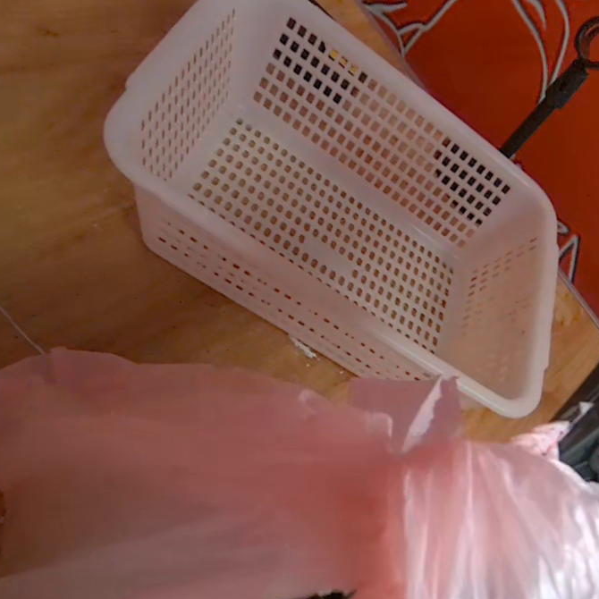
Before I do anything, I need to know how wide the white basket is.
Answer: Somewhere near 35.7 centimetres.
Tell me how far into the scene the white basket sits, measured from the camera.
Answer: I'd say 58.4 centimetres.
